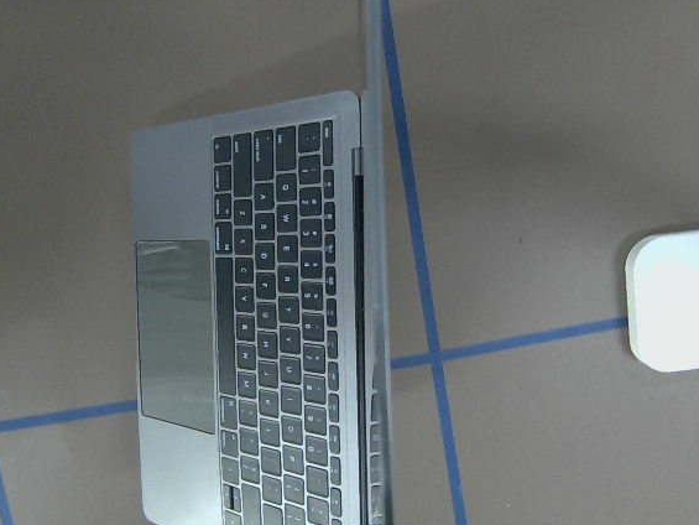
Q: depth of the point at (432, 197)
In millimeters, please. Number only.
A: 481
Q: I want to know how far the point at (558, 240) is from the camera. In millimeters, please. Number only.
A: 493
Q: the depth at the point at (584, 287), in millimeters? Number only.
A: 500
Q: Nearer to camera: the point at (566, 51), or the point at (344, 427)?
A: point at (344, 427)
